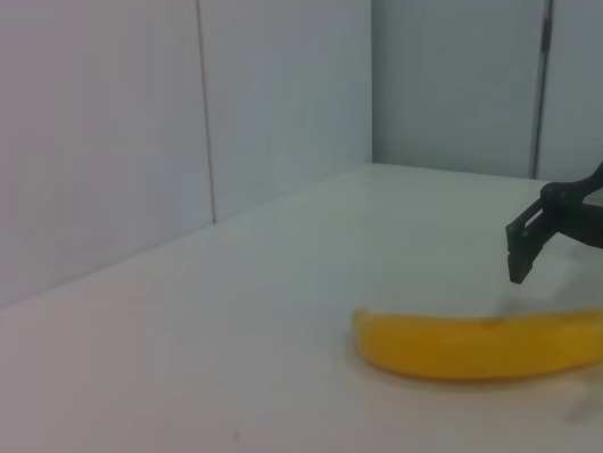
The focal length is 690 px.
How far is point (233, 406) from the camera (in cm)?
41.0
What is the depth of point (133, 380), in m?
0.44
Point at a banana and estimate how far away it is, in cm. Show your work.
Location: (489, 344)
Edges: (494, 318), (494, 380)
Size in pixels = 380 - 318 = 62 px
True size ≈ 4.1 cm
Distance = focal length × true size / size in pixels = 690 × 4.1 / 62 = 45.6 cm
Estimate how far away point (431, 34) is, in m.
1.04
